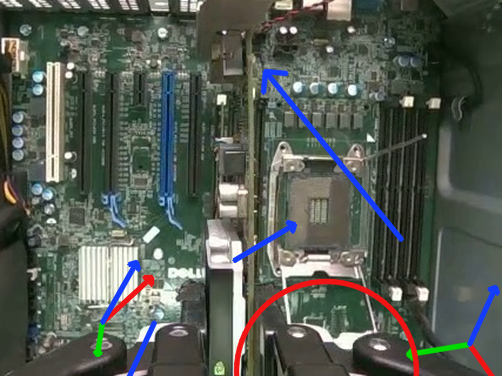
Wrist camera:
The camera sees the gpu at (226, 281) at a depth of 13.8cm.
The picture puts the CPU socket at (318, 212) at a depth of 36.2cm.
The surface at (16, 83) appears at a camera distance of 32.0cm.
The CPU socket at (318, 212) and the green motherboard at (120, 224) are 14.8cm apart.
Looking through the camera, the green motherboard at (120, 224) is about 32.7cm away.
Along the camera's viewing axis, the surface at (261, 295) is 14.7cm out.
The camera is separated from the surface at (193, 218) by 35.0cm.
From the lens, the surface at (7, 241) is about 29.6cm away.
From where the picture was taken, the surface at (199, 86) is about 33.4cm away.
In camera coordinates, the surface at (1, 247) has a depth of 28.5cm.
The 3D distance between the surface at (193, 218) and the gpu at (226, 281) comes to 21.5cm.
